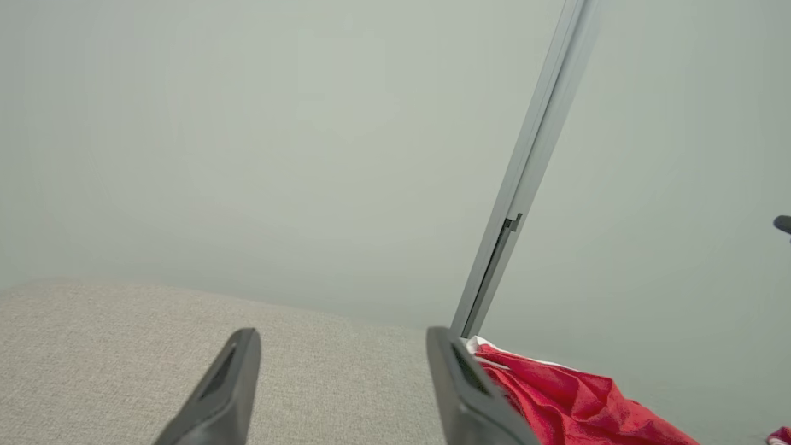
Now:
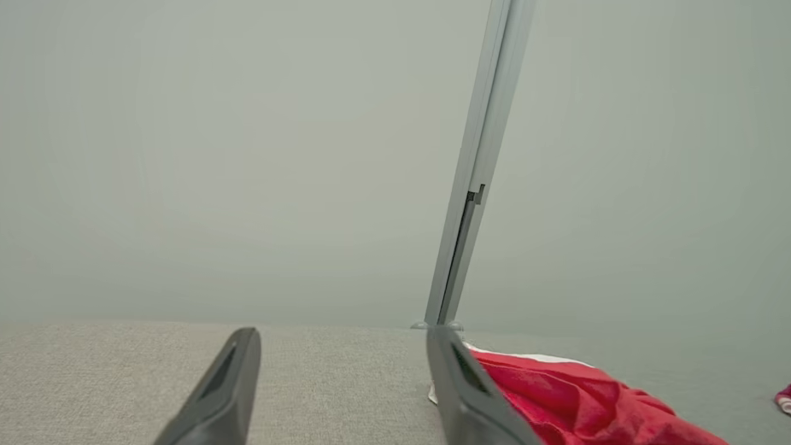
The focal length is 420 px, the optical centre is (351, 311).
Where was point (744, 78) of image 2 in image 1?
[783, 143]
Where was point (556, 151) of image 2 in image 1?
[594, 190]
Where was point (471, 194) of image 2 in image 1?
[508, 221]
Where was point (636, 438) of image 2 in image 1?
[622, 427]
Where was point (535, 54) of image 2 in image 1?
[584, 99]
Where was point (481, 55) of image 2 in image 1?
[534, 94]
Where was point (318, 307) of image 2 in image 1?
[352, 305]
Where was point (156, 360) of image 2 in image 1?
[222, 322]
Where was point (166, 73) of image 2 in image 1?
[252, 79]
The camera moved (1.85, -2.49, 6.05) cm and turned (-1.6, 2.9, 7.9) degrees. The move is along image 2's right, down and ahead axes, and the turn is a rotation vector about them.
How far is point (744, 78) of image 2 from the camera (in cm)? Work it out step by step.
In image 1: (783, 143)
Lens distortion: too large to triangulate
Depth by eye ≈ 68.4 cm
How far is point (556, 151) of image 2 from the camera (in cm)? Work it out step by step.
In image 1: (594, 190)
Lens distortion: small
Corrected for the turn = (594, 190) rotated by (1.6, -2.9, -7.9) degrees = (549, 150)
Disparity in x = 549 − 556 = -7 px, too small to triangulate
Depth by eye ≈ 70.2 cm
